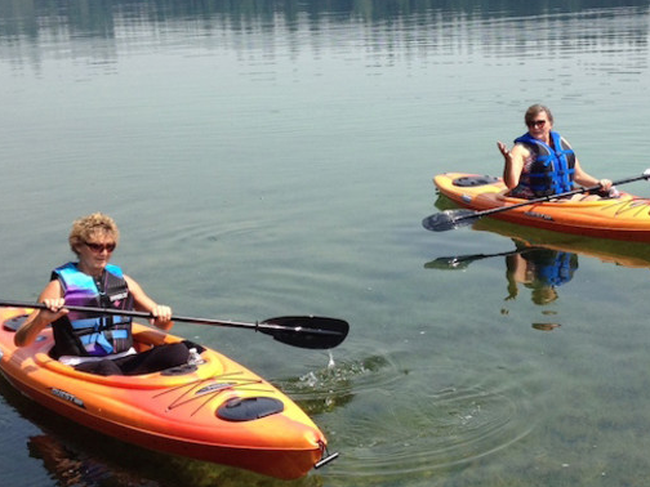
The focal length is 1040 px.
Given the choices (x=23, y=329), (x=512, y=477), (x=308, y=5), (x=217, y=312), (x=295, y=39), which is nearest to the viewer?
(x=512, y=477)

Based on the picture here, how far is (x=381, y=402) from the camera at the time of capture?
7467 mm

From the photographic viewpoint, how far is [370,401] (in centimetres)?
749

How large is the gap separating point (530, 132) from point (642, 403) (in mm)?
4822

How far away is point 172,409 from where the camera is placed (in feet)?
22.2

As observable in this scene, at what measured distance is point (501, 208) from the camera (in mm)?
11663

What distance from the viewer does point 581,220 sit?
36.6 ft

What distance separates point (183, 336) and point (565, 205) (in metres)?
4.57

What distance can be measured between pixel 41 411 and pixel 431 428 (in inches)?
116

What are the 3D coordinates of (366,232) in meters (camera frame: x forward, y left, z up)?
(11.89, -0.48, 0.13)

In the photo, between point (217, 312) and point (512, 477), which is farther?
point (217, 312)

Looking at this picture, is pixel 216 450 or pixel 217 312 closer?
pixel 216 450

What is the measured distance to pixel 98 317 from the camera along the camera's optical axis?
7500 millimetres

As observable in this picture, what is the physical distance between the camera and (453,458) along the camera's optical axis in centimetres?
666

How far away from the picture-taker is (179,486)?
264 inches

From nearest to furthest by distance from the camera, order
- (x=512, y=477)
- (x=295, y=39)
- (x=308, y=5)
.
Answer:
(x=512, y=477), (x=295, y=39), (x=308, y=5)

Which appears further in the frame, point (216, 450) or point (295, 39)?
point (295, 39)

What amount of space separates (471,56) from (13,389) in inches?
753

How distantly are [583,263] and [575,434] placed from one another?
3987 mm

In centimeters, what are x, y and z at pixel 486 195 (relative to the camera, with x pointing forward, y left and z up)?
(1230, -193, 58)

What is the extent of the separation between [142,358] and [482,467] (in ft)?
8.27

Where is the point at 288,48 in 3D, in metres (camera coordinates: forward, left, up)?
(29.89, 1.04, 5.59)

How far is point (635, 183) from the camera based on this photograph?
13551mm
